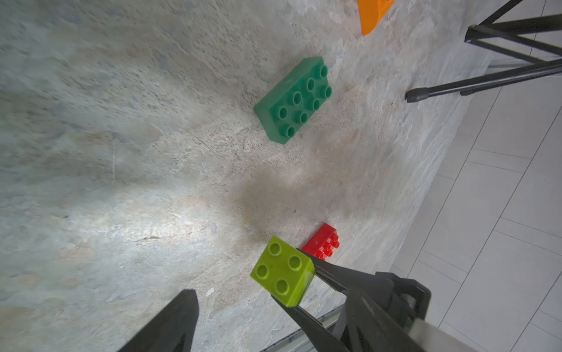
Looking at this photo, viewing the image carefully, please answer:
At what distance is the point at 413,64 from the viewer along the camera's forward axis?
0.898 ft

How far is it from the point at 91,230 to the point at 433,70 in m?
0.46

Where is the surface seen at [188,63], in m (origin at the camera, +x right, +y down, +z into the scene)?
(-0.049, -0.066, 0.114)

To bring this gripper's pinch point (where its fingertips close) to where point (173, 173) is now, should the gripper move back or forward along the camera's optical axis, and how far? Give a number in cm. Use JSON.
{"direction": "forward", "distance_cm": 3.4}

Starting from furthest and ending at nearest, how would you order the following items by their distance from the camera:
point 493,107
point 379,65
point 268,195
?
point 493,107
point 379,65
point 268,195

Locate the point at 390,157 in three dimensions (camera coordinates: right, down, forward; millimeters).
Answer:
(200, -44, 334)

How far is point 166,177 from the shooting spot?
12.8cm

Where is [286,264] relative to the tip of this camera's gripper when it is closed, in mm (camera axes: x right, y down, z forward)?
(10, 3, 48)

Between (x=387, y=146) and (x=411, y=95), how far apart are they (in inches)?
2.84

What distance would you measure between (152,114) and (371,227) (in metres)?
0.41

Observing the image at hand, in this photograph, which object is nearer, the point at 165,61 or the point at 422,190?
the point at 165,61

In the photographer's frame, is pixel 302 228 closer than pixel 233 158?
No

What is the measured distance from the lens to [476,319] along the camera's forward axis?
54.3cm

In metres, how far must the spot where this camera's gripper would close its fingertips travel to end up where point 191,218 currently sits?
0.09

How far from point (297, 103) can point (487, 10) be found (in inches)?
20.07

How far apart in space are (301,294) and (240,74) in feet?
0.51

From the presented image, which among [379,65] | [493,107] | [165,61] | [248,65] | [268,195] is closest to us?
[165,61]

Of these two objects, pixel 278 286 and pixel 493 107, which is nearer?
pixel 278 286

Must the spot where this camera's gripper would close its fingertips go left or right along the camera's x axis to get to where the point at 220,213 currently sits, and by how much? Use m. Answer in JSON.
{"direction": "left", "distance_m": 0.044}

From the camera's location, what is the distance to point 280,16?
0.14 m

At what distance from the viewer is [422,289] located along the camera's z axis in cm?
15.4

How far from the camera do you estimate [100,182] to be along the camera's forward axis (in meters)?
0.11

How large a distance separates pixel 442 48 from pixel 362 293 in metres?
0.41

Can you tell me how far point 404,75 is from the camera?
0.879 feet

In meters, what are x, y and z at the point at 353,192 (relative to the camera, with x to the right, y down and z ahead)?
(0.120, 0.011, 0.296)

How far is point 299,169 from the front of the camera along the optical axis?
20.5 centimetres

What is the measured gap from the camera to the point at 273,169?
182mm
